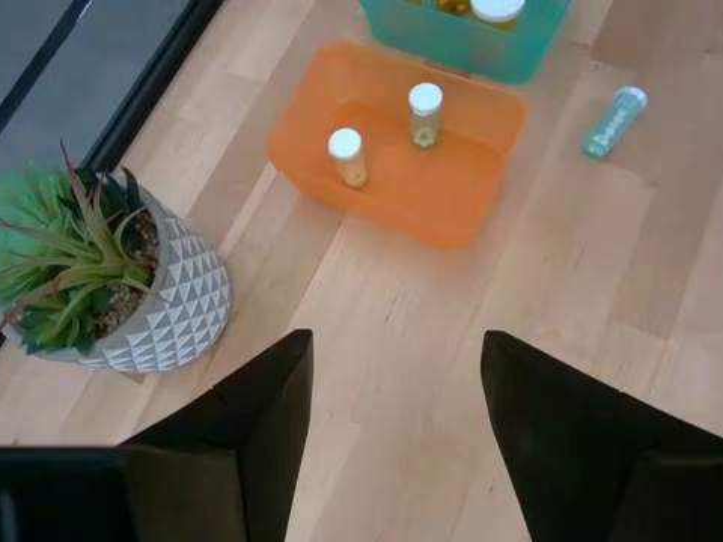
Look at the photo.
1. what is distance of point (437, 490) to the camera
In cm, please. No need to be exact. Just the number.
37
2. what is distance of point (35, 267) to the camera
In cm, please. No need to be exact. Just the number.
29
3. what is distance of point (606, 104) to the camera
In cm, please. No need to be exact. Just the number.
45
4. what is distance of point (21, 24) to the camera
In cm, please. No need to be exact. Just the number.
173
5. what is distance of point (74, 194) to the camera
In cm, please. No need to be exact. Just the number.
30
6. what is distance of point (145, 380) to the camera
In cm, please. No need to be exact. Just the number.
42
